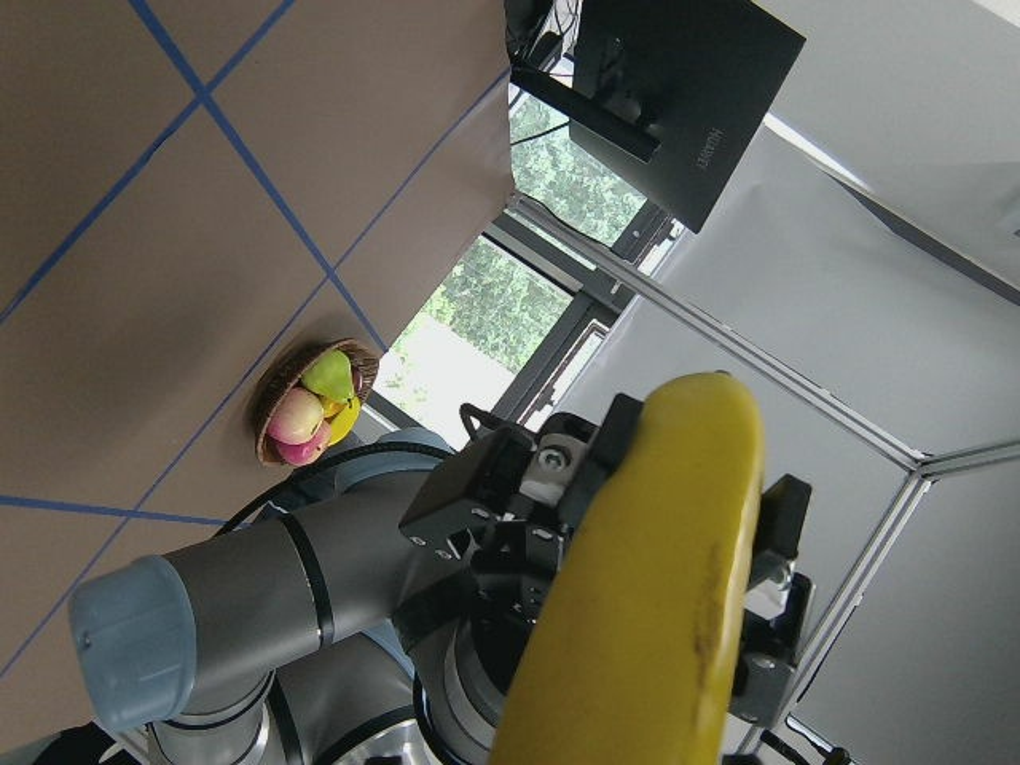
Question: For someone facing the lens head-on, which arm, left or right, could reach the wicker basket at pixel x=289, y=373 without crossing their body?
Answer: right

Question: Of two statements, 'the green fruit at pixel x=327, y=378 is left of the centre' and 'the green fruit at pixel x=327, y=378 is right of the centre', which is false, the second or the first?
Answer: the second

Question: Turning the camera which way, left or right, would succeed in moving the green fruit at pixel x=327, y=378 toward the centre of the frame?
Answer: left

